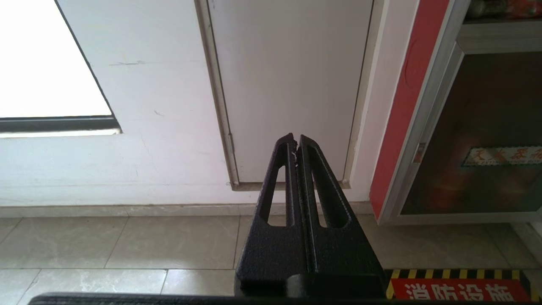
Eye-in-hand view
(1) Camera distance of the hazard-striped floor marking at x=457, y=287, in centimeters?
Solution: 110
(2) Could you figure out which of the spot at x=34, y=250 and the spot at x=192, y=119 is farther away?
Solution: spot at x=34, y=250
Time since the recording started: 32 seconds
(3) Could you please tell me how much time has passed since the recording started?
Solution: 32 seconds
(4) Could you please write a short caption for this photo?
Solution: A black gripper points toward a pale door in a white wall above a tiled floor.
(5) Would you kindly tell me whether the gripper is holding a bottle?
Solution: No, it isn't.
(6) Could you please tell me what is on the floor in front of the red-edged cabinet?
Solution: A red sign with hazard stripes
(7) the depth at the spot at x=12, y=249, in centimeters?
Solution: 137
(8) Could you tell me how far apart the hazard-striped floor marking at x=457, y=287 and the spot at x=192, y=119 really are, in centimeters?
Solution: 127
